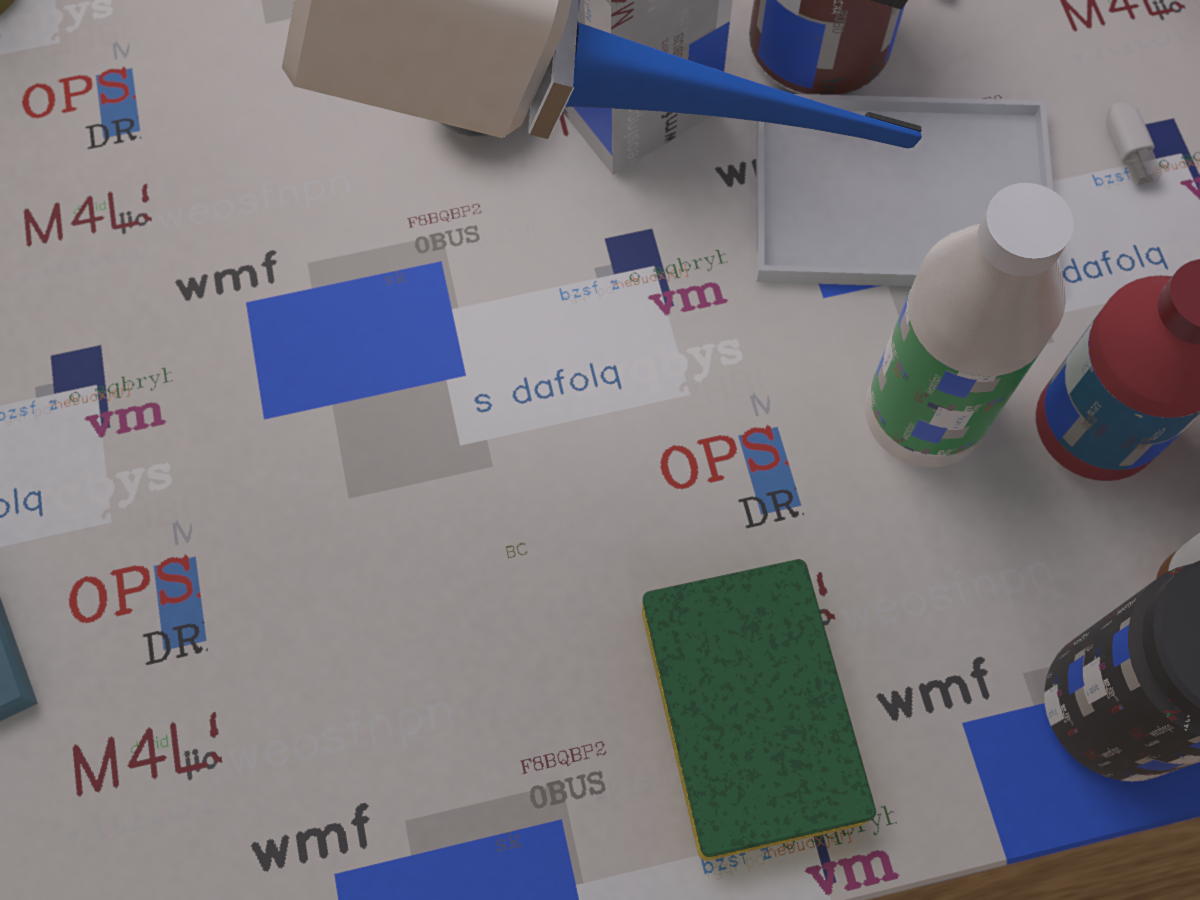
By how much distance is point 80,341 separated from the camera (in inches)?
25.60

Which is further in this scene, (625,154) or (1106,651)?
(625,154)

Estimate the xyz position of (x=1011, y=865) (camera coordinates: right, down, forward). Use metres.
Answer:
(0.433, 0.437, 1.427)

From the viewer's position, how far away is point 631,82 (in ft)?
1.15

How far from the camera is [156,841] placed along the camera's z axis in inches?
22.32

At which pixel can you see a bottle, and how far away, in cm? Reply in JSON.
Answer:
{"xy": [971, 328], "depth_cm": 50.3}

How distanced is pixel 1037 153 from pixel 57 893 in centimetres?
56.5

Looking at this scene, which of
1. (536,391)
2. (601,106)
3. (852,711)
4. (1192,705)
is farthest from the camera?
(536,391)

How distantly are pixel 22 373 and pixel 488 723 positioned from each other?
11.06 inches

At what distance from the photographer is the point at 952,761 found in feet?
1.88

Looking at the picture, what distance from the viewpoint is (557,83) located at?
33.3 centimetres

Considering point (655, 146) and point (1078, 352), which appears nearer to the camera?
point (1078, 352)

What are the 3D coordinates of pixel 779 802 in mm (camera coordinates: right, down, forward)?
(72, 141, 543)

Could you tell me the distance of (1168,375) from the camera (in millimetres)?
528

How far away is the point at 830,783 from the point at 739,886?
0.193ft

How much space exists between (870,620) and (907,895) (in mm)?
933

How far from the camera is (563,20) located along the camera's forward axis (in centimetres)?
32.7

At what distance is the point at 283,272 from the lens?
0.66 m

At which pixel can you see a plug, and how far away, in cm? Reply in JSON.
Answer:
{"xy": [1133, 143], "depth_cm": 66.6}
